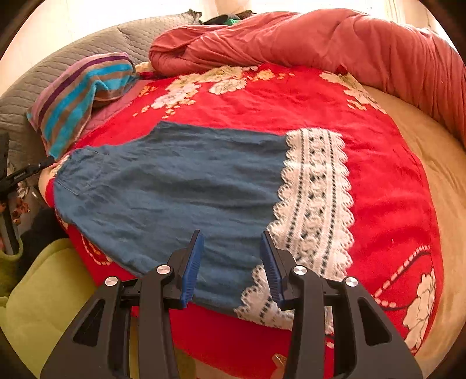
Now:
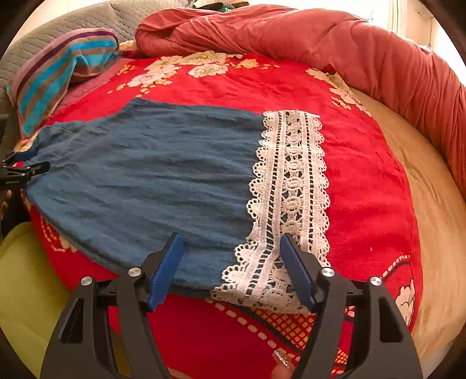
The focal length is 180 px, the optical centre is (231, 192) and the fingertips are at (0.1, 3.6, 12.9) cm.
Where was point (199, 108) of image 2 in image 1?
[224, 132]
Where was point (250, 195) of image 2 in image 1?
[274, 217]
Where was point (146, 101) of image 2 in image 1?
[172, 123]
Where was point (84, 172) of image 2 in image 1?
[118, 195]
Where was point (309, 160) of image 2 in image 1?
[332, 179]
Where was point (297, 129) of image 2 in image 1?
[320, 147]
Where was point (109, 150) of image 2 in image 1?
[141, 175]
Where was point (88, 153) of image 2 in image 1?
[121, 177]
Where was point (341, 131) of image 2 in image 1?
[359, 133]
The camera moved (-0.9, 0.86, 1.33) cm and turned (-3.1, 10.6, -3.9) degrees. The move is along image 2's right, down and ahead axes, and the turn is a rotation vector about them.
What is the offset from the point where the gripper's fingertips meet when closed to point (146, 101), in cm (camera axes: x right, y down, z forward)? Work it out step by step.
Same point in image 1: (172, 123)
Lens distortion: too large to triangulate
Depth ≈ 24.5 cm
Right of the camera ≈ -14.1 cm
Down from the camera ≈ -15.1 cm
From the fingertips = (right, down, depth) - fingertips = (-14.1, -15.1, 24.5) - (0.1, 3.6, 12.9) = (-14.2, -18.7, 11.6) cm
Between the fingers? no
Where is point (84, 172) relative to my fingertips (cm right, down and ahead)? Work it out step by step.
Same point in image 1: (118, 195)
Lens distortion: too large to triangulate
Depth ≈ 15.6 cm
Right of the camera ≈ -17.2 cm
Down from the camera ≈ -2.3 cm
From the fingertips = (right, down, depth) - fingertips = (-17.2, -2.3, 15.6) - (0.1, 3.6, 12.9) = (-17.3, -5.9, 2.7) cm
Between the fingers? no
